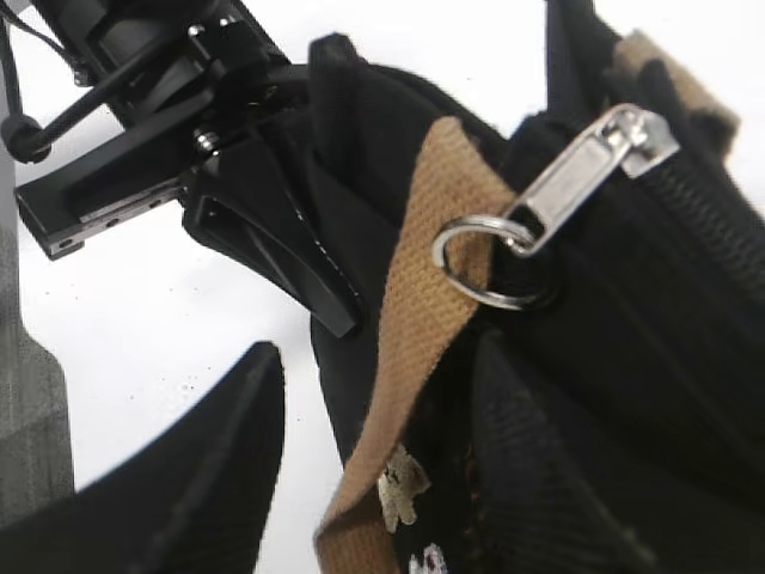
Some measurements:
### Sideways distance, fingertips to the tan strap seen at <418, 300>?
right 0.011m

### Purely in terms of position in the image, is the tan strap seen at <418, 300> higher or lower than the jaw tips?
higher

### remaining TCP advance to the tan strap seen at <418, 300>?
0.033m

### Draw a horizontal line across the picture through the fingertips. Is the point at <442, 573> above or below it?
below

